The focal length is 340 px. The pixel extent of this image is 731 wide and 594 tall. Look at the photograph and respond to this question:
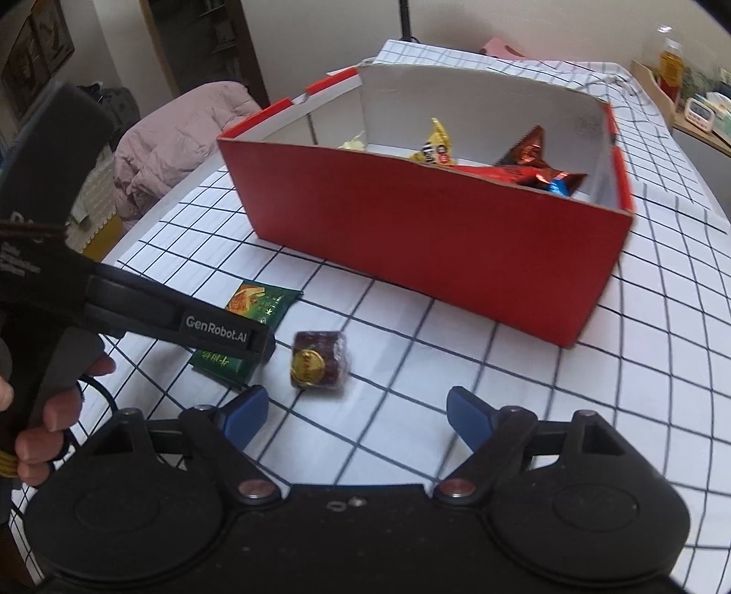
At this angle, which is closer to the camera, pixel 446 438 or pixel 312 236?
pixel 446 438

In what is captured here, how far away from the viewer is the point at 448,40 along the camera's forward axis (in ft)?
2.400

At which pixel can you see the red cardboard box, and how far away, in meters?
[411, 229], 0.187 meters

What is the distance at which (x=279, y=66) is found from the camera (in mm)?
986

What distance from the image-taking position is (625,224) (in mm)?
110

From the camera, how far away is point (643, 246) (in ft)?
0.756

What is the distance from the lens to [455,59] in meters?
0.619

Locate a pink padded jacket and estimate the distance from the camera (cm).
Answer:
(174,151), 79.8 cm

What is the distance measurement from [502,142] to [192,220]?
0.354 meters

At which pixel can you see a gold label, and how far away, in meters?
[319, 359], 0.187 meters

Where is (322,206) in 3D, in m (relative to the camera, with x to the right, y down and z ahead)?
(-0.025, -0.069, 0.215)

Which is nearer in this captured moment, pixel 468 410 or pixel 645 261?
pixel 468 410

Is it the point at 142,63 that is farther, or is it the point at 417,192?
the point at 142,63

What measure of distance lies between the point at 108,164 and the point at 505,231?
1.913m

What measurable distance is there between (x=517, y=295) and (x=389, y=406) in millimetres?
98

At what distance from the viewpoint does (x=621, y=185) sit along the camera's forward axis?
128mm

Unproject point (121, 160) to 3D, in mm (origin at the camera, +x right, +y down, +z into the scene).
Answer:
(-752, -475, 800)

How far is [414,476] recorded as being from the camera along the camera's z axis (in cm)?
16.3

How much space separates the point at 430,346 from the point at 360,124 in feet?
0.961

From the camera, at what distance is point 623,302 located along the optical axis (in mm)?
202
